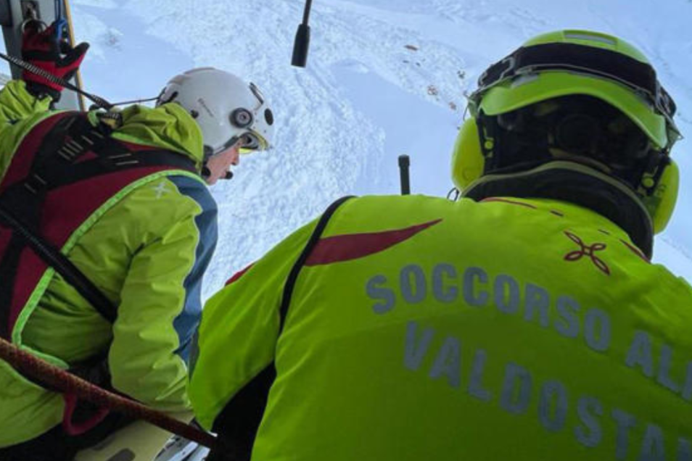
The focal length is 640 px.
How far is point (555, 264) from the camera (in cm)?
54.5
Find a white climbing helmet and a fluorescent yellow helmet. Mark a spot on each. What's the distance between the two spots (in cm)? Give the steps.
White climbing helmet: pixel (223, 108), depth ≈ 143.8 cm
Fluorescent yellow helmet: pixel (558, 103), depth ≈ 76.8 cm
Offset in the image plane ≈ 54.1 cm
Depth offset = 143.8 - 76.8 = 67.0 cm
Distance = √(offset in the image plane² + depth offset²) = √(54.1² + 67.0²) = 86.1 cm
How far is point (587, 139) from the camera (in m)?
0.731
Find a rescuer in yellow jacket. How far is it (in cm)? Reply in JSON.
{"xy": [100, 229], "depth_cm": 100.6}
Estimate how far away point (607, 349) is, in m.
0.513
